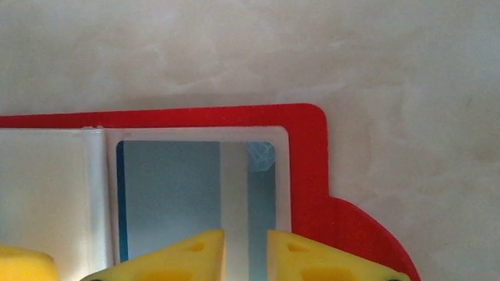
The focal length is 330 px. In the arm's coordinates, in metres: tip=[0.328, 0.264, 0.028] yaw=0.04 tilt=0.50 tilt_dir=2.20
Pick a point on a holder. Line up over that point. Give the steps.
Holder: pixel (312, 160)
Spot straight below the gripper: (256, 233)
Offset right in the image ≈ 0.017 m
Offset up in the image ≈ 0.023 m
Image right, in the arm's axes = (cos(yaw), sin(yaw)) = (cos(0.04), sin(0.04)) = (0.999, 0.040)
Image up, in the arm's axes = (-sin(yaw), cos(yaw)) = (-0.040, 0.999)
Move = offset right × image right + offset up × image up = 0.017 × (0.999, 0.040) + 0.023 × (-0.040, 0.999) = (0.016, 0.024) m
New position = tip + move = (0.328, 0.264) + (0.016, 0.024) = (0.344, 0.288) m
Length of the move = √(0.016² + 0.024²) = 0.029 m
Lined up before the move (within 0.02 m)? 0.029 ≥ 0.02, so no
